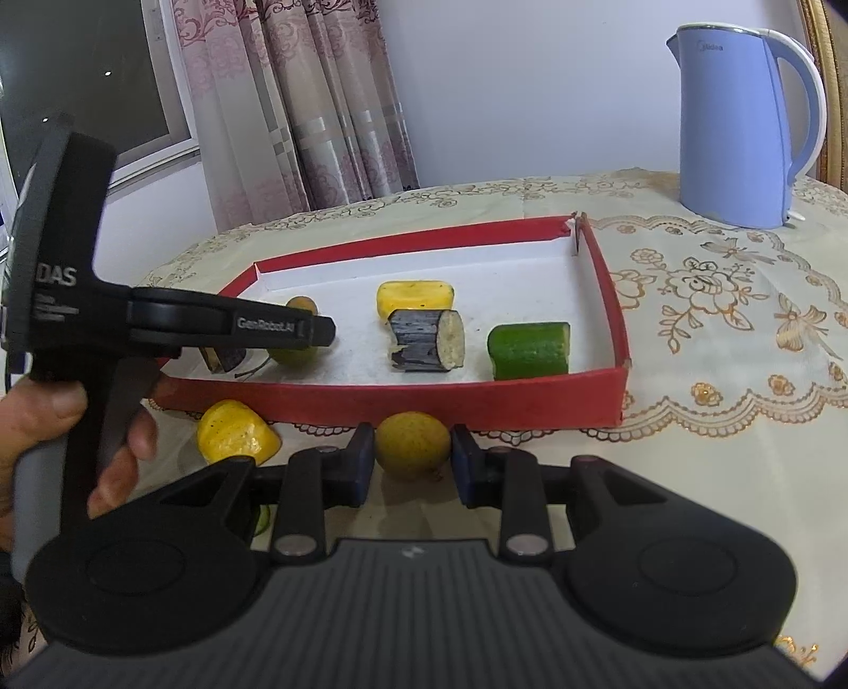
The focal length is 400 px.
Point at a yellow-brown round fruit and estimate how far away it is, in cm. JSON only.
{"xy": [411, 443], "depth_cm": 12.5}
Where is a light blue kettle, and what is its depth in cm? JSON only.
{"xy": [722, 166], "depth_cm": 29.5}
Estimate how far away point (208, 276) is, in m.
0.512
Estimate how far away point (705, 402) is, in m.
0.155
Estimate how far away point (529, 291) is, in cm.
27.0
